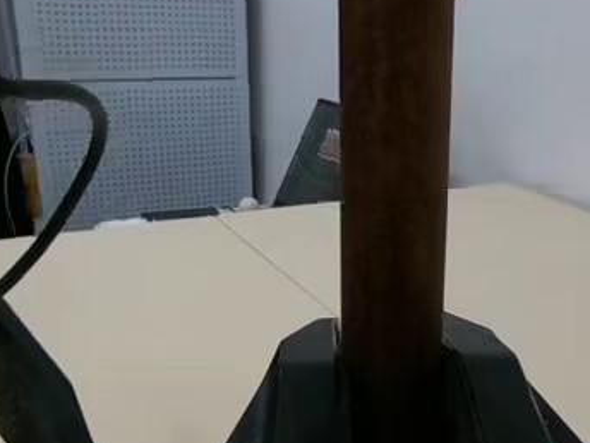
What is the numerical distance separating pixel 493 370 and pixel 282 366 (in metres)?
0.02

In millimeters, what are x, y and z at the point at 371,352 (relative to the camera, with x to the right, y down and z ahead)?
(9, 15, 76)

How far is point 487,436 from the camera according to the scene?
6.4cm

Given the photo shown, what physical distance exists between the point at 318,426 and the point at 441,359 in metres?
0.02

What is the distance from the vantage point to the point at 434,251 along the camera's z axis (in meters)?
0.07

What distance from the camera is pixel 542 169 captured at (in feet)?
2.72

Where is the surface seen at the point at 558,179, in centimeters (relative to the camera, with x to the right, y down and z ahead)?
(31.9, -5.0, 81.5)

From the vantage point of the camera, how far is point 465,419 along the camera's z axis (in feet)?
0.23

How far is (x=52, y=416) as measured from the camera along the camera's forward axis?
0.510 ft

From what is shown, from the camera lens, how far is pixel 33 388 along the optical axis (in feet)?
0.52

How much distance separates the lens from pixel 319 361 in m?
0.07

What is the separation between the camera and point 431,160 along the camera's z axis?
0.07 metres

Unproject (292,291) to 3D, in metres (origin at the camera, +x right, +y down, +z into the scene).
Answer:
(-0.002, 0.056, 0.532)

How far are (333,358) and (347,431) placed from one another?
0.47 inches

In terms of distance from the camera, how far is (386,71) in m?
0.07
